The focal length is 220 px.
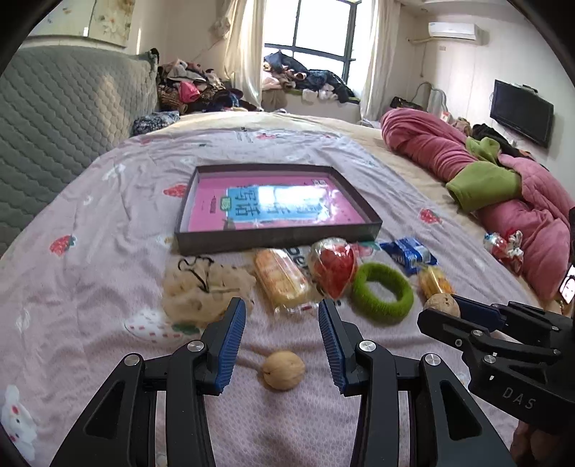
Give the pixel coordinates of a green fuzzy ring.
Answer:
(382, 293)

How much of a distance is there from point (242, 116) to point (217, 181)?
1072 mm

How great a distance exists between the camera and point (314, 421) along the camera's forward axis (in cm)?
12.9

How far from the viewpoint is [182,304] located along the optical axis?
15.1 cm

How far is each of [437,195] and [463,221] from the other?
5.42 inches

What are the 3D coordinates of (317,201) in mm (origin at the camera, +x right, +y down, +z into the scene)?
(63, -84, 406)

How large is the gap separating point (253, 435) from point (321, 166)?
0.497m

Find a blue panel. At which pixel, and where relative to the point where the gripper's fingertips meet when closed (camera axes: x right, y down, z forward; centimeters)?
[273,205], offset (-1.7, -10.5, 24.7)

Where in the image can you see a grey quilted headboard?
[54,126]

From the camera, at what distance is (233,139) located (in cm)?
66.8

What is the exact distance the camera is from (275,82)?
2.118 metres

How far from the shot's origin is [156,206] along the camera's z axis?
346mm

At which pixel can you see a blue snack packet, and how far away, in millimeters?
(408, 253), 281 millimeters

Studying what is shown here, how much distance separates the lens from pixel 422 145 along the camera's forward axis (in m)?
0.726

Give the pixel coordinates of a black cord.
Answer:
[197, 276]

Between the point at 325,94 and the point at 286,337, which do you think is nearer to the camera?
the point at 286,337

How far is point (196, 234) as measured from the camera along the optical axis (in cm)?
26.3

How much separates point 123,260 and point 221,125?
3.118 feet

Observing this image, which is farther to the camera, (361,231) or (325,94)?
(325,94)

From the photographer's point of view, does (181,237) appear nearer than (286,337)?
No

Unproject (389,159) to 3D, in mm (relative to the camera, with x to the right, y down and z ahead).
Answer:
(420, -344, 762)

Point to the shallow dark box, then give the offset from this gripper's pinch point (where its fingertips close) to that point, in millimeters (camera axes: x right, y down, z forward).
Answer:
[277,239], offset (-9, -44, 165)

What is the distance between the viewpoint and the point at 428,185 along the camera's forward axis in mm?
609
